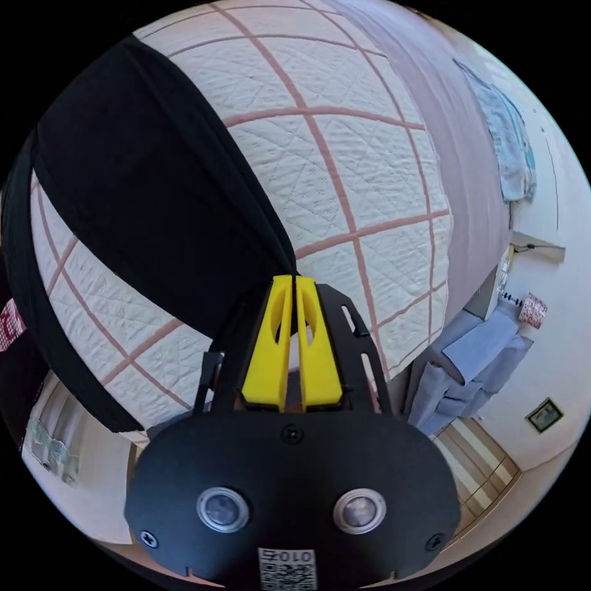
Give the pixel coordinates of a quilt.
(371, 169)
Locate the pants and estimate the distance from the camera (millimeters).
(150, 201), 128mm
